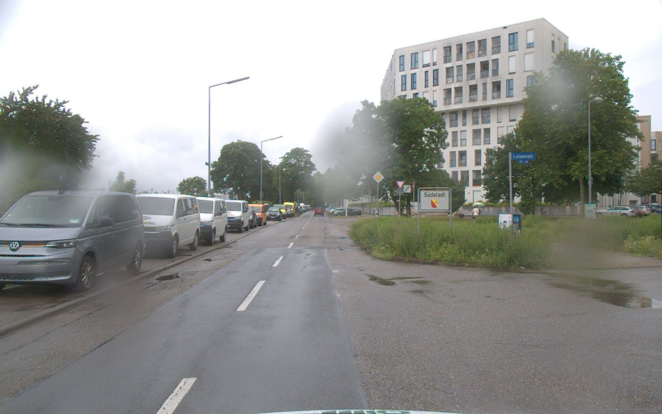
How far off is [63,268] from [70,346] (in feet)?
13.7

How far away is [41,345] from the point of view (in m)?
6.53

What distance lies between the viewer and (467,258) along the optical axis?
1502 centimetres

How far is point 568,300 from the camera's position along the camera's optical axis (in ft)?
30.1

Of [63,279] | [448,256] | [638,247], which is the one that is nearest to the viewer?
[63,279]

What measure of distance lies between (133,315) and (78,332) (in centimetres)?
114

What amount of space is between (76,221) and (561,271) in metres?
11.2

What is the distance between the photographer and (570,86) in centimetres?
5553

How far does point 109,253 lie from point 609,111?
49.6 metres

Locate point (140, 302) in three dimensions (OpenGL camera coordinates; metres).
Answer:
(-3.37, -1.63, -9.61)

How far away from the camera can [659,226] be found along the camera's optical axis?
58.5 ft

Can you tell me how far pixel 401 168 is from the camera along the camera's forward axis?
5402cm

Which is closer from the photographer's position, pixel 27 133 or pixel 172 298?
pixel 172 298

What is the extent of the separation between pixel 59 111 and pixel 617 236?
173ft

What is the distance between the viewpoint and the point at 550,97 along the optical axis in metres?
52.6

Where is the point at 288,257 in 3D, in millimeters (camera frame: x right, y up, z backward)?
(-1426, -1537, -16570)

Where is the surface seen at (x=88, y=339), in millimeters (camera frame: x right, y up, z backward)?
(-3021, -1577, -6793)

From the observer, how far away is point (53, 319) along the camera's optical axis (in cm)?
831

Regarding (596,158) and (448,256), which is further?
(596,158)

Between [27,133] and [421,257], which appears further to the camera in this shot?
[27,133]

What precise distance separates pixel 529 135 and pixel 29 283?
55801 mm

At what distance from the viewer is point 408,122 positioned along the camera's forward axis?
2175 inches

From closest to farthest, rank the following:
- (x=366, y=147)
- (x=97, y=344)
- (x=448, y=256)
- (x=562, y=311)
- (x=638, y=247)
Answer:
1. (x=97, y=344)
2. (x=562, y=311)
3. (x=448, y=256)
4. (x=638, y=247)
5. (x=366, y=147)
